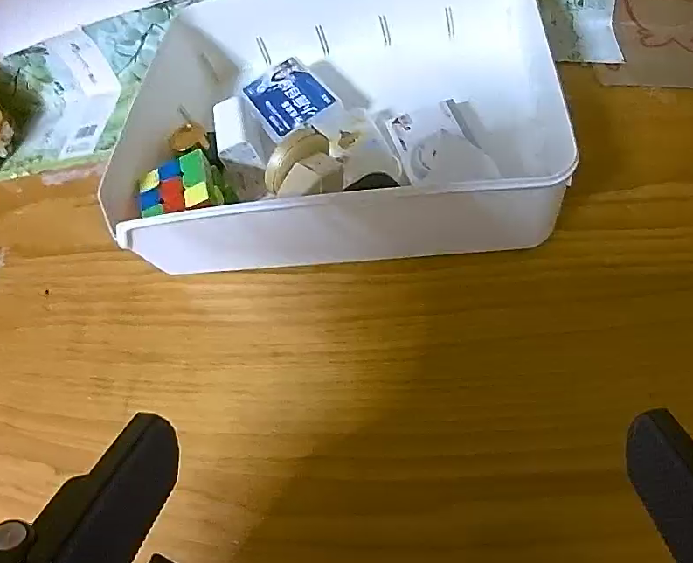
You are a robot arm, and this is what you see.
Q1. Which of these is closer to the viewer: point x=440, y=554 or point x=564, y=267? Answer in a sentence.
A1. Between point x=440, y=554 and point x=564, y=267, the one closer to the camera is point x=440, y=554.

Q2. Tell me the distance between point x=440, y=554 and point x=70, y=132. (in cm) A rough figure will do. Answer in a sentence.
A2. The direct distance between point x=440, y=554 and point x=70, y=132 works out to 56 cm.

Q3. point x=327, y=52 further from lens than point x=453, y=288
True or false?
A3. True

